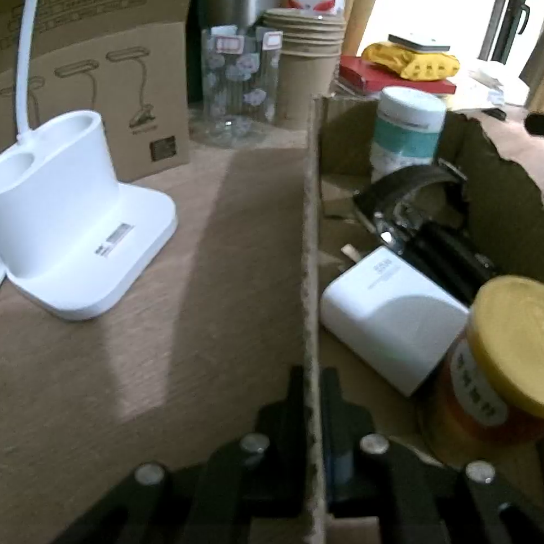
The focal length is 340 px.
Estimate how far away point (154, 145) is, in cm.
21.9
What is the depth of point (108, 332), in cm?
14.7
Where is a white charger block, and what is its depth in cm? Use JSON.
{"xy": [390, 312], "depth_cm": 13.9}
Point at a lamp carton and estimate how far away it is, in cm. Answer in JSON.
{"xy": [88, 68], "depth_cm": 14.5}
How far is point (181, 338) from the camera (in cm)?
15.3
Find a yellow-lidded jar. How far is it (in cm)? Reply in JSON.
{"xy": [518, 362], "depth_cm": 8.6}
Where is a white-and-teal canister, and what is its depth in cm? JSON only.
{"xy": [407, 129], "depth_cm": 17.9}
